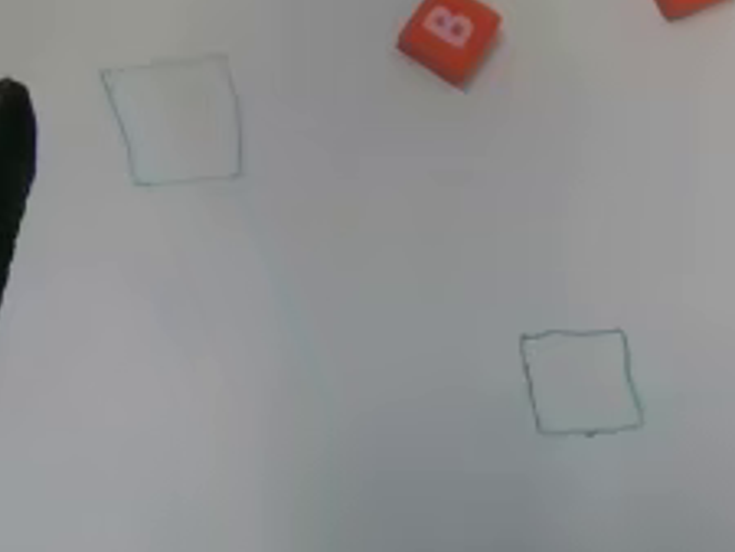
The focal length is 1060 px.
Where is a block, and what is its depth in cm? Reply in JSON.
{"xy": [449, 31], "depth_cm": 41.2}
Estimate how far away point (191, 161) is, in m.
0.41
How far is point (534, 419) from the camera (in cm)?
38.7
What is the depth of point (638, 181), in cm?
41.6
